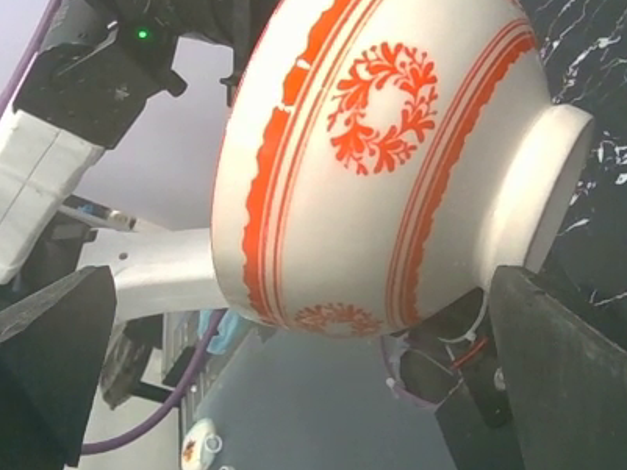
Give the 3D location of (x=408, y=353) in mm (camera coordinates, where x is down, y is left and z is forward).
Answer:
(106, -86, 619)

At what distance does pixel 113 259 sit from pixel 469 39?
1.305 ft

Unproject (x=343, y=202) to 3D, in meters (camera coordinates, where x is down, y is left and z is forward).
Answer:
(-0.007, -0.006, 0.136)

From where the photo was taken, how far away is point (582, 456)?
10.2 centimetres

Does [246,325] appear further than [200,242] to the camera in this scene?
Yes

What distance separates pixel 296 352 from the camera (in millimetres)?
812

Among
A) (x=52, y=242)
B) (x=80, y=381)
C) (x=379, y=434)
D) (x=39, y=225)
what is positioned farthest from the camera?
(x=379, y=434)

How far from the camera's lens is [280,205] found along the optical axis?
13.8cm

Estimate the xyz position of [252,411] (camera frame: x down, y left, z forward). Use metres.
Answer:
(0.218, 0.076, 0.856)

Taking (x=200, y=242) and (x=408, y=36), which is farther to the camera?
(x=200, y=242)

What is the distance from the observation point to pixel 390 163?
5.28 inches

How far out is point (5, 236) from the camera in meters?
0.44

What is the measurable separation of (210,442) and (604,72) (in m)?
0.67

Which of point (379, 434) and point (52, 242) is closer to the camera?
point (52, 242)

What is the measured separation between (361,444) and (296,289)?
0.52 metres

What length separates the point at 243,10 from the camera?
242 mm

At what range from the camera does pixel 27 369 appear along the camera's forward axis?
105mm

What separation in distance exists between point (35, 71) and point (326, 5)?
0.796 feet

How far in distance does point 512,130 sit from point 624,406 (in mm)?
73

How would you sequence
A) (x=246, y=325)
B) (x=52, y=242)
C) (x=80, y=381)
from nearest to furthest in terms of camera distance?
(x=80, y=381) → (x=52, y=242) → (x=246, y=325)

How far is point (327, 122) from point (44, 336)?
64 mm

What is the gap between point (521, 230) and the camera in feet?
0.49

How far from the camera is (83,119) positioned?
13.79 inches
